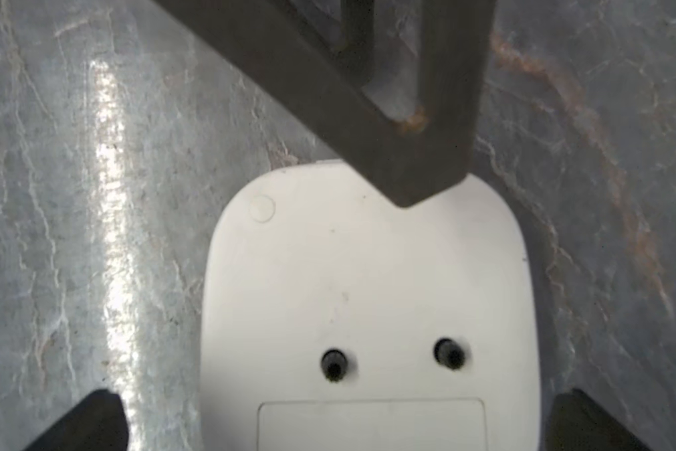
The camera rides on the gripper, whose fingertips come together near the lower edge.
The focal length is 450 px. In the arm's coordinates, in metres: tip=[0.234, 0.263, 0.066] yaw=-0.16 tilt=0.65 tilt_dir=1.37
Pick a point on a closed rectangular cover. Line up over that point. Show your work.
Closed rectangular cover: at (371, 440)
Going straight down, the gripper lands at: (332, 393)
Gap right in the image ~ 0.010 m
Gap up in the image ~ -0.010 m
Image right, in the arm's axes = (cos(yaw), sin(yaw)) = (cos(-0.16), sin(-0.16)) = (0.987, -0.159)
Image up, in the arm's axes = (-sin(yaw), cos(yaw)) = (0.159, 0.987)
Move = gap right * image right + gap up * image up = 0.010 * (0.987, -0.159) + (-0.010) * (0.159, 0.987) = (0.008, -0.011) m
Goal = tip + move = (0.234, 0.263) + (0.008, -0.011) = (0.242, 0.252) m
Distance to move = sqrt(0.008**2 + (-0.011)**2) = 0.014 m
Lined up before moving (within 0.02 m)? 0.014 < 0.02, so yes
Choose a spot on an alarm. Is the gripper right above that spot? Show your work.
Alarm: at (371, 328)
Going straight down, the gripper lands at: (332, 393)
Gap right in the image ~ 0.010 m
Gap up in the image ~ 0.015 m
Image right, in the arm's axes = (cos(yaw), sin(yaw)) = (cos(-0.16), sin(-0.16)) = (0.987, -0.159)
Image up, in the arm's axes = (-sin(yaw), cos(yaw)) = (0.159, 0.987)
Move = gap right * image right + gap up * image up = 0.010 * (0.987, -0.159) + 0.015 * (0.159, 0.987) = (0.012, 0.013) m
Goal = tip + move = (0.234, 0.263) + (0.012, 0.013) = (0.246, 0.276) m
Distance to move = sqrt(0.012**2 + 0.013**2) = 0.018 m
Lined up (within 0.02 m)? 0.018 < 0.02, so yes
